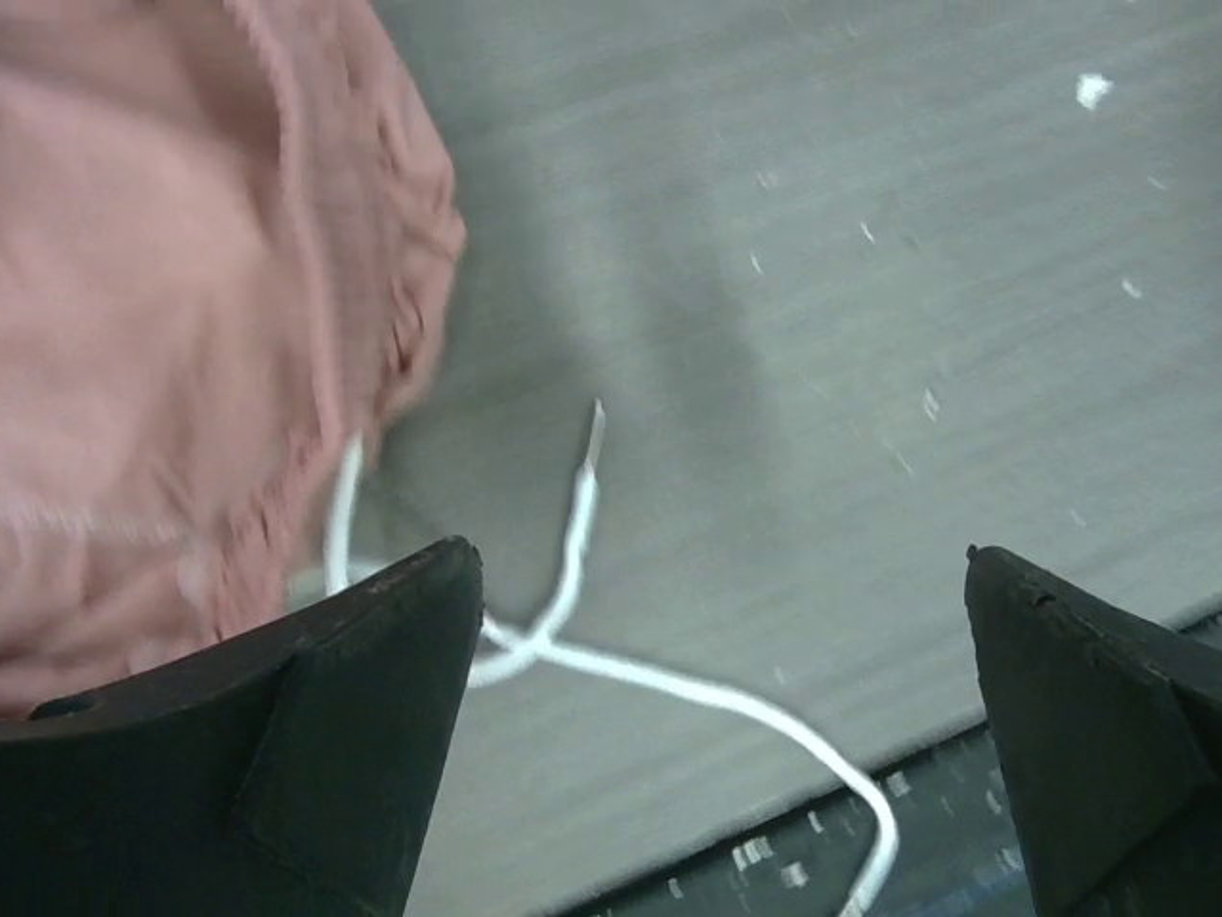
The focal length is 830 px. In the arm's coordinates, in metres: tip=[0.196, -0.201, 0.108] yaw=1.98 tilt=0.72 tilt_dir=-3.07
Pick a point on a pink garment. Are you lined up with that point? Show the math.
Pink garment: at (197, 230)
Going straight down, the gripper lands at: (634, 464)
Error right in the image ≈ -0.096 m
Error up in the image ≈ 0.061 m
Image right, in the arm's axes = (cos(yaw), sin(yaw)) = (cos(1.98), sin(1.98)) = (-0.398, 0.917)
Image up, in the arm's axes = (-sin(yaw), cos(yaw)) = (-0.917, -0.398)
Move = error right * image right + error up * image up = -0.096 * (-0.398, 0.917) + 0.061 * (-0.917, -0.398) = (-0.018, -0.112) m
Target = tip + move = (0.196, -0.201) + (-0.018, -0.112) = (0.178, -0.313) m
Length of the move = sqrt((-0.018)^2 + (-0.112)^2) = 0.113 m
Lined up (within 0.02 m)? 0.113 >= 0.02, so no
